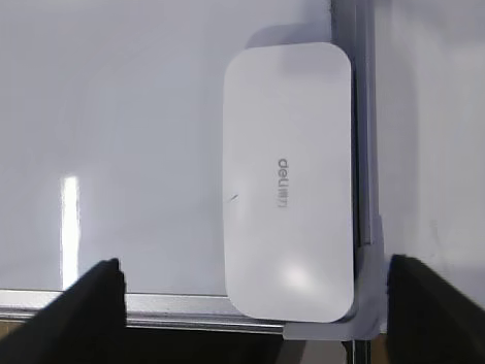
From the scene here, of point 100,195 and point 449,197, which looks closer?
point 449,197

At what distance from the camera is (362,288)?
0.254 meters

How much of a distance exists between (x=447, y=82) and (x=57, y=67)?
22.5cm

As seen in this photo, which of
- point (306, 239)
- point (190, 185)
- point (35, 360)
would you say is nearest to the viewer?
point (35, 360)

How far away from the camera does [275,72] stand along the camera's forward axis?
25.1 cm

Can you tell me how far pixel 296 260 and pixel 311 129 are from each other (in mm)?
63

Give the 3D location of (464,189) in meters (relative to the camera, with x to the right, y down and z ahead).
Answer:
(0.116, 0.004, 0.262)

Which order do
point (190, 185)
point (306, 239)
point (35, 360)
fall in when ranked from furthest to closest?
point (190, 185)
point (306, 239)
point (35, 360)

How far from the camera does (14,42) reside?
32.0 cm

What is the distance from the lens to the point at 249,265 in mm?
245

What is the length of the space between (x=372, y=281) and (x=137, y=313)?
0.431ft

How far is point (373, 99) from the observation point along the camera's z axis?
272 millimetres

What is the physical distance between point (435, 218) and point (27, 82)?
252mm

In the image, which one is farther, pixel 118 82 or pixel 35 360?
pixel 118 82

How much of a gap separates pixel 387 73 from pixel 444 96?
0.032 meters

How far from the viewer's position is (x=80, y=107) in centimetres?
30.9

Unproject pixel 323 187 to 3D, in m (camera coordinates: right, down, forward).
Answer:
(0.038, 0.002, 0.237)

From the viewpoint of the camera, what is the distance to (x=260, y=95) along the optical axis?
0.823 feet

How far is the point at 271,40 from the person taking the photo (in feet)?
0.924

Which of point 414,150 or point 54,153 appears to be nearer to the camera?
point 414,150

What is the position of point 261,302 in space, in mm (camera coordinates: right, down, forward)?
(9, 58, 244)

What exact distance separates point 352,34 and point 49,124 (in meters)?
0.187

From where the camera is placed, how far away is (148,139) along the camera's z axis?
299 mm
